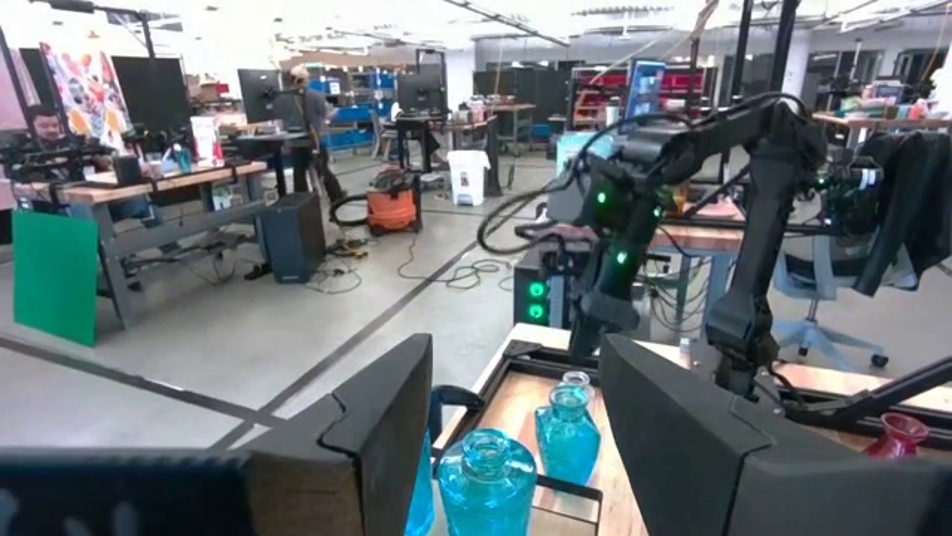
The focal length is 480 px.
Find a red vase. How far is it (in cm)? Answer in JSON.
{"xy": [908, 431], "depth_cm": 55.1}
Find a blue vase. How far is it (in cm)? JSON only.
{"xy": [487, 463], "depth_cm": 32.5}
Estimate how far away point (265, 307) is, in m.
3.214
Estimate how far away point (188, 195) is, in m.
3.414
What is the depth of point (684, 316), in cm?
279.5
